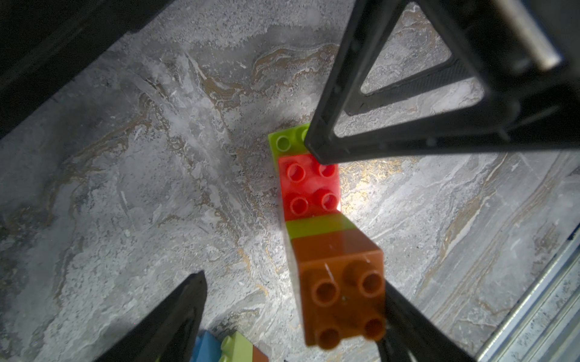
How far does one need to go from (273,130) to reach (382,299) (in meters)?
0.122

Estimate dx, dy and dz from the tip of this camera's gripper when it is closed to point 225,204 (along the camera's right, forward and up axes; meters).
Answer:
(-0.048, 0.066, 0.026)

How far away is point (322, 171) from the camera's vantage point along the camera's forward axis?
0.106 meters

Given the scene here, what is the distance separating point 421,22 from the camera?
16.4cm

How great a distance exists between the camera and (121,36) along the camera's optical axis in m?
0.139

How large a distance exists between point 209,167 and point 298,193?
0.273 feet

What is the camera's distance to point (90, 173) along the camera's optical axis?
149 mm

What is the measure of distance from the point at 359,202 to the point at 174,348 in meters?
0.147

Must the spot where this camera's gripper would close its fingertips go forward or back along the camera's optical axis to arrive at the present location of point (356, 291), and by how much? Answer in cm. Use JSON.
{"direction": "back", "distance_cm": 2.2}

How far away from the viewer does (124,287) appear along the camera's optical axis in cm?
15.8

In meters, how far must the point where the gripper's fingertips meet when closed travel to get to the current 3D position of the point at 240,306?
0.100

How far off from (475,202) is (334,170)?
6.73 inches

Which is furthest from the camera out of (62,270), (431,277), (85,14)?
(431,277)

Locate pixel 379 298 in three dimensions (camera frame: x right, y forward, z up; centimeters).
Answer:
(3.4, 7.4, -4.4)

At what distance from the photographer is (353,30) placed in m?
0.062

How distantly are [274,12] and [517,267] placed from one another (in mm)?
311

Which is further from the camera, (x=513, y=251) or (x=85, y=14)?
(x=513, y=251)

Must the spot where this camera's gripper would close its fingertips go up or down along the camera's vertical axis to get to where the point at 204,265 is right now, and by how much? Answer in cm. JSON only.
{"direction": "down", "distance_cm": 2.1}

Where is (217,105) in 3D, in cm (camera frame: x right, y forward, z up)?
(-5.2, 15.4, 4.7)

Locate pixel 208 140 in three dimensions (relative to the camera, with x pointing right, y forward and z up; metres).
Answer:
(-0.059, 0.156, 0.022)

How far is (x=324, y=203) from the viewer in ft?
0.358

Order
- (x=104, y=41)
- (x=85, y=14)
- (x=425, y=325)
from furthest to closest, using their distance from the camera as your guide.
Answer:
(x=104, y=41), (x=85, y=14), (x=425, y=325)

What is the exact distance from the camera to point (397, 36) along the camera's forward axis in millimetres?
164

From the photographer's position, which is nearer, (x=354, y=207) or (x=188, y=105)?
(x=188, y=105)

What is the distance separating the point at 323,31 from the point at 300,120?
67 mm

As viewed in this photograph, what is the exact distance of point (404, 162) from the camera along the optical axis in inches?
6.87

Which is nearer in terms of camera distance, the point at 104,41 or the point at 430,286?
the point at 104,41
